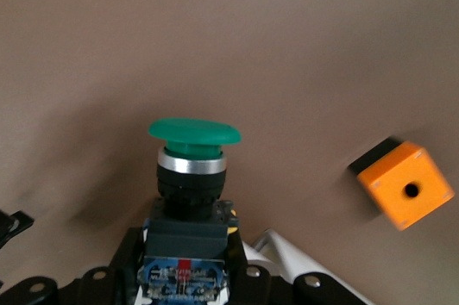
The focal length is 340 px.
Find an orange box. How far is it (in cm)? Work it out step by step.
Location: (401, 183)
Edge pixels: (374, 200), (432, 159)
Apparent size = √((432 - 374)² + (200 - 159)²) = 71 px
Physical size ≈ 8.1 cm
Distance from the camera = focal length · physical size / apparent size = 340 · 8.1 / 71 = 38.8 cm
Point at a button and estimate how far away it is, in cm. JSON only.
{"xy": [190, 182], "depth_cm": 12.9}
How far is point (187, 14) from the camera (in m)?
0.41
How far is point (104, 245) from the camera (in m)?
0.47
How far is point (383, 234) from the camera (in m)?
0.47
